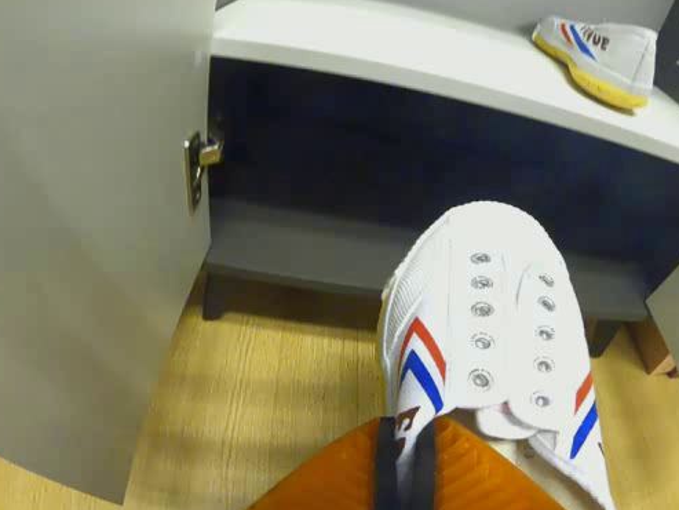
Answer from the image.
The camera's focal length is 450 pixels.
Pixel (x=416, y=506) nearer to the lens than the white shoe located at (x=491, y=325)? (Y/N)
Y.
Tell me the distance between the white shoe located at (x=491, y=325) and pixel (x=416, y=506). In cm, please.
7.7 cm.
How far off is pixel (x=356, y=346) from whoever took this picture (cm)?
51.5 cm.
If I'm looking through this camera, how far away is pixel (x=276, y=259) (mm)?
457 mm.
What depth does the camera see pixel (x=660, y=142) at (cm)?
28.6 cm.
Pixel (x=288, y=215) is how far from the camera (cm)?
50.3 cm.
